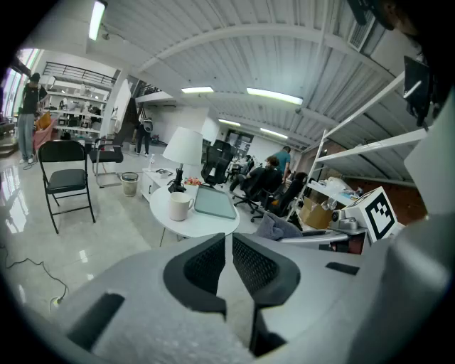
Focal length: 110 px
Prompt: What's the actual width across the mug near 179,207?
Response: That'd be about 8.0 cm.

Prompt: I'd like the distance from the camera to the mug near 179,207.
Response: 37.9 cm or so.

